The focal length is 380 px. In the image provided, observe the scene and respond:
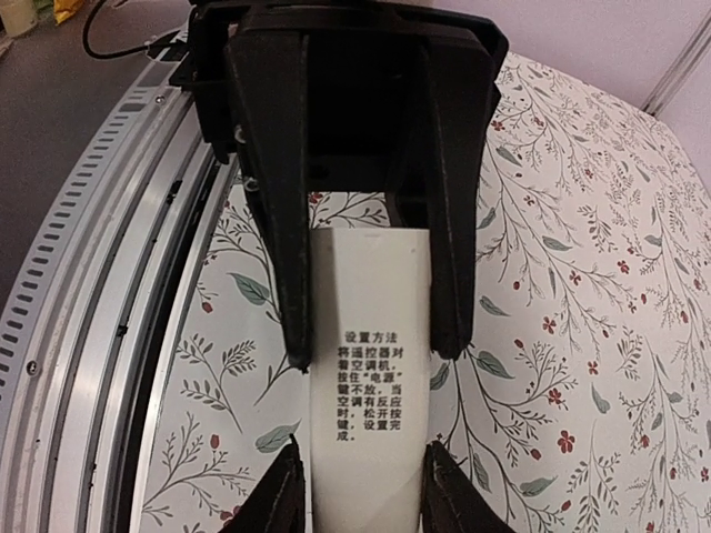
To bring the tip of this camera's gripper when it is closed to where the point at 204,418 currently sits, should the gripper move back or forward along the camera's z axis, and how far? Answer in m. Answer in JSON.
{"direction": "forward", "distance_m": 0.109}

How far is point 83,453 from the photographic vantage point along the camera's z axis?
0.172m

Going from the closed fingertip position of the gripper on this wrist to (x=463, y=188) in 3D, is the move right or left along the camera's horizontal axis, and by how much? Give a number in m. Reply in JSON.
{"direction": "right", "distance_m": 0.022}

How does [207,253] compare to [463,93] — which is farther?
[207,253]

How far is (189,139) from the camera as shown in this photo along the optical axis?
0.307 m

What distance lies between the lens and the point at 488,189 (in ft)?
1.095

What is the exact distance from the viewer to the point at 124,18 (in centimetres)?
41.7

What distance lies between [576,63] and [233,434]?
0.762 m

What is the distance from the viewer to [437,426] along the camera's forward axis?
22.2cm

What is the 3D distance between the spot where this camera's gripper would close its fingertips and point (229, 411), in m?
0.142

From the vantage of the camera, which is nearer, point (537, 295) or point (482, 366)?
point (482, 366)

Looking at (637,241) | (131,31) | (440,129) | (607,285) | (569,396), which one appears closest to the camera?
(440,129)

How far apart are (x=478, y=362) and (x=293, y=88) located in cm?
22.5

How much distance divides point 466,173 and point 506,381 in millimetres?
209

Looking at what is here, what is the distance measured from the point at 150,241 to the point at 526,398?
0.296 meters

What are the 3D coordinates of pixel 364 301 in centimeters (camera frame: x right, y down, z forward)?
(0.2, 0.8, 8.4)

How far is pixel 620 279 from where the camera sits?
311 mm

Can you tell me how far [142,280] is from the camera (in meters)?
0.239

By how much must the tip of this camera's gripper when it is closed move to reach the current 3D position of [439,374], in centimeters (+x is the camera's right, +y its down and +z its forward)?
(5.3, 2.1, 14.7)

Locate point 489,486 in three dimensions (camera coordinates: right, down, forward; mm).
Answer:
(85, 144, 205)

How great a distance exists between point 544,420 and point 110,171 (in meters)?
0.400

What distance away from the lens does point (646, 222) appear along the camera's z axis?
14.42 inches

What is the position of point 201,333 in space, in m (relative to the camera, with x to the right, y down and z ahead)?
(-0.100, 0.045, 0.227)

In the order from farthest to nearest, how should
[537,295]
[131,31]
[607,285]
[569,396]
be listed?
1. [131,31]
2. [607,285]
3. [537,295]
4. [569,396]

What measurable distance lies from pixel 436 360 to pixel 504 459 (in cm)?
8.4

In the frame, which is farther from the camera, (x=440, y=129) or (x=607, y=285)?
(x=607, y=285)

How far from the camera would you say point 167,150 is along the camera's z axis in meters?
0.297
